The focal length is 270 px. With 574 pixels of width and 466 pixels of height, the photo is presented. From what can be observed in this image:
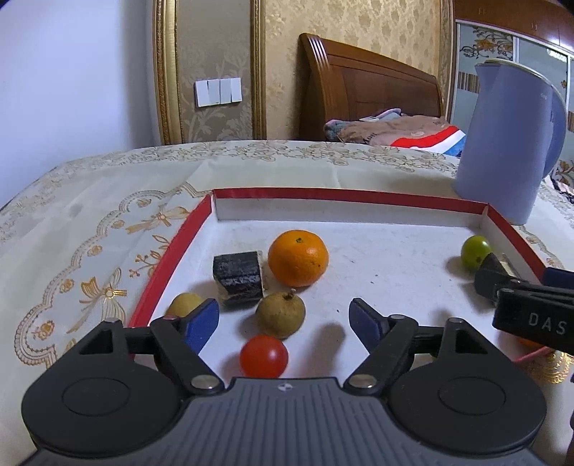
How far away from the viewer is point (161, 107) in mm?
677

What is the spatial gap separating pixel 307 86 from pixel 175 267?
1105mm

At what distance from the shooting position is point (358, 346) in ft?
0.503

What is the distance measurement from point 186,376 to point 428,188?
40.6 cm

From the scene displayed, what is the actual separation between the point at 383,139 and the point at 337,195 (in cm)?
82.3

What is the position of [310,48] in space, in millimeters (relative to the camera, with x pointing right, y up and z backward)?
(108, 796, -919)

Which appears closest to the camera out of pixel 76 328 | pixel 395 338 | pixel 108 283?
pixel 395 338

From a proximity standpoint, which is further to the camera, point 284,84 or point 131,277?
point 284,84

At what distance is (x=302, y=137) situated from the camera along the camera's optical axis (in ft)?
3.796

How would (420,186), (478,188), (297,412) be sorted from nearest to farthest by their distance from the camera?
(297,412)
(478,188)
(420,186)

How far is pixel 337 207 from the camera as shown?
0.850 ft

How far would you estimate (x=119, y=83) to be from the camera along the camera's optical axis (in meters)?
0.619

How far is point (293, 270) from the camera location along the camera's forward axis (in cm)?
18.1

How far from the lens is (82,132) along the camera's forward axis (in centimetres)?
60.6

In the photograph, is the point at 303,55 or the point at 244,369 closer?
the point at 244,369

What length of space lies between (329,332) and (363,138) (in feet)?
3.056

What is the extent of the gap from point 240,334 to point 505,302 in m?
0.161

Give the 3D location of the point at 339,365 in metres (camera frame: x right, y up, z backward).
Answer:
(0.032, -0.074, -0.143)

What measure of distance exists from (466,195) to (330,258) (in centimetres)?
27.2

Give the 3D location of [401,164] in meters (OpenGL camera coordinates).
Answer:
(0.214, 0.136, -0.446)

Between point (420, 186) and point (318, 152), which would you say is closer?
point (420, 186)

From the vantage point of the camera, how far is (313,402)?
53 millimetres

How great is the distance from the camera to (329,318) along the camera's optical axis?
0.568 ft
